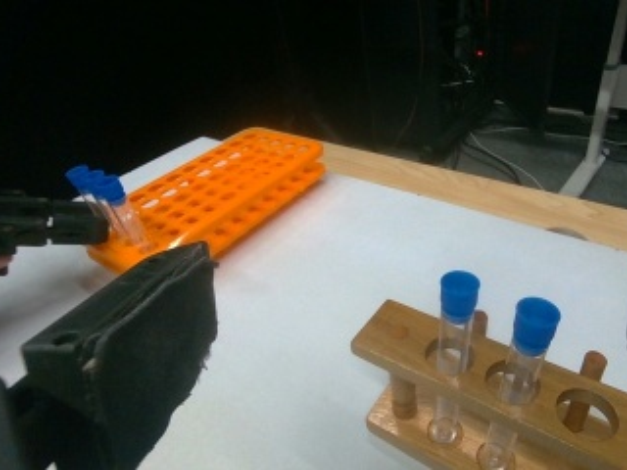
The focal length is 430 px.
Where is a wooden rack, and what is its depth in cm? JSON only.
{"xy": [563, 433], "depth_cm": 16.2}
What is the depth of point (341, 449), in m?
0.252
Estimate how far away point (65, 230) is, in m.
0.339
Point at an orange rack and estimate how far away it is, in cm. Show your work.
Position in the image: (202, 204)
Edge pixels: (103, 264), (321, 143)
Size in pixels = sqrt((321 - 103)^2 + (264 - 143)^2) = 249 px
True size ≈ 24.9 cm
Distance from the camera = focal length * true size / size in pixels = 430 * 24.9 / 249 = 43.0 cm
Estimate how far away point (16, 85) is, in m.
0.921
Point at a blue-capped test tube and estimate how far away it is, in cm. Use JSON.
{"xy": [459, 282], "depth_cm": 17.8}
